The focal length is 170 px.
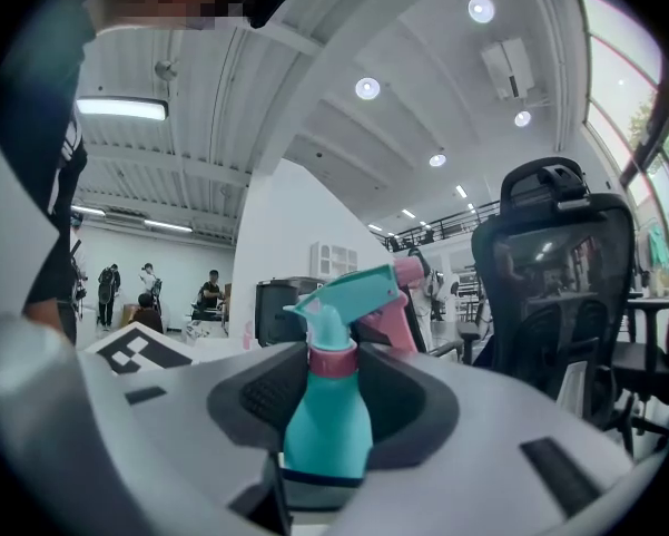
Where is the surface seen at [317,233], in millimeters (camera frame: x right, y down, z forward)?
(-314, -651, 3113)

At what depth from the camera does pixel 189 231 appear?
3.157m

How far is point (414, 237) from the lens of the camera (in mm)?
5874

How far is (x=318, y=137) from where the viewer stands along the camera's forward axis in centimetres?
355.9

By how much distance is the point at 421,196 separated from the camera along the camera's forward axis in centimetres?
517.6

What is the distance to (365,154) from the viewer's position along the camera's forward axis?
4191mm

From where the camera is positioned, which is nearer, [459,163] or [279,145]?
[279,145]

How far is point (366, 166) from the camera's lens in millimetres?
4665

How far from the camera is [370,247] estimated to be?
3.984 meters

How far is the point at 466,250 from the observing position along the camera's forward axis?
433.5 cm

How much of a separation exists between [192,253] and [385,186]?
20.924 feet

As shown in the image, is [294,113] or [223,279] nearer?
[294,113]

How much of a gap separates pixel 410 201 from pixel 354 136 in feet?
10.040

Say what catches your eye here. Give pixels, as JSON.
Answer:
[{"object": "spray bottle", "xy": [330, 422]}]

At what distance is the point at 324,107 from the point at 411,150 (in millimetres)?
2762

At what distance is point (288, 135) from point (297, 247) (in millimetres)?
1766

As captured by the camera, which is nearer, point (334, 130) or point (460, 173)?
point (334, 130)

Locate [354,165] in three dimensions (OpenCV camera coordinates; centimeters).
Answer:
(61.7, -311.4, 459.5)
